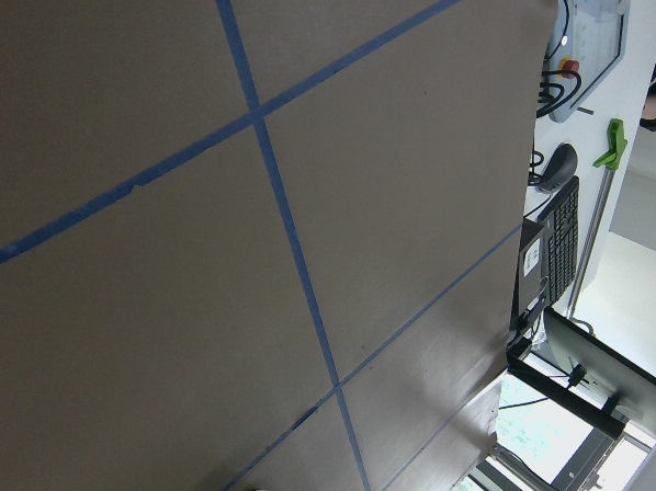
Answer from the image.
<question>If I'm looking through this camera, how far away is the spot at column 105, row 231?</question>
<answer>The camera sees the spot at column 105, row 231 at a depth of 34.1 cm.</answer>
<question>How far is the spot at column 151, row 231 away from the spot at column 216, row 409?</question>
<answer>The distance from the spot at column 151, row 231 to the spot at column 216, row 409 is 22.3 cm.</answer>
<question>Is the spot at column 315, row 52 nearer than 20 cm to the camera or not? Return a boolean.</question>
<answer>false</answer>
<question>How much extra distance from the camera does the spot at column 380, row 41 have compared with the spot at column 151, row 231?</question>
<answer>The camera's distance to the spot at column 380, row 41 is greater than its distance to the spot at column 151, row 231 by 6.5 cm.</answer>
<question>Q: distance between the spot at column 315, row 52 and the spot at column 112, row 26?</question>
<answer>The direct distance between the spot at column 315, row 52 and the spot at column 112, row 26 works out to 15.4 cm.</answer>
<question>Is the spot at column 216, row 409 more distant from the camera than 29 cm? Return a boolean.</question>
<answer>true</answer>
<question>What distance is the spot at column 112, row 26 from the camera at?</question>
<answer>The camera is separated from the spot at column 112, row 26 by 28.9 cm.</answer>
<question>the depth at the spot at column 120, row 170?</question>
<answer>The spot at column 120, row 170 has a depth from the camera of 32.9 cm.</answer>
